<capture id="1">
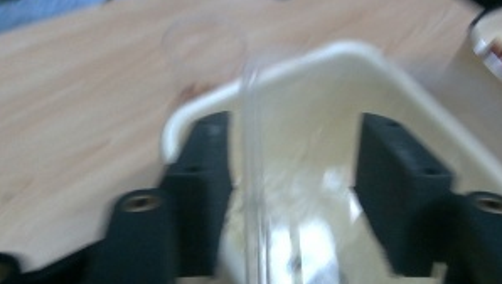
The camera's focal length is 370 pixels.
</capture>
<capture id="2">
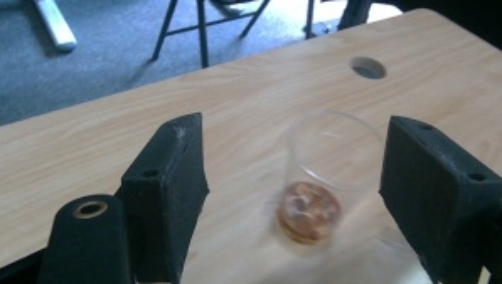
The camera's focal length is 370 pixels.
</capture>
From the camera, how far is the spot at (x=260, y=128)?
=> Approximately 378 millimeters.
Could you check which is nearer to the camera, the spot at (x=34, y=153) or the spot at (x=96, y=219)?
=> The spot at (x=96, y=219) sits closer.
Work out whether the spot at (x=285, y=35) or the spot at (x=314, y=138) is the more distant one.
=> Looks like the spot at (x=285, y=35).
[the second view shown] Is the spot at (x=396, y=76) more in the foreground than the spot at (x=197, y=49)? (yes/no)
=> Yes.
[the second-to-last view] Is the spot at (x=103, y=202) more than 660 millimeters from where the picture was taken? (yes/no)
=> No.
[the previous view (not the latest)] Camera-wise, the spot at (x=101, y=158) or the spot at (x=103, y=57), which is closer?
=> That's the spot at (x=101, y=158).
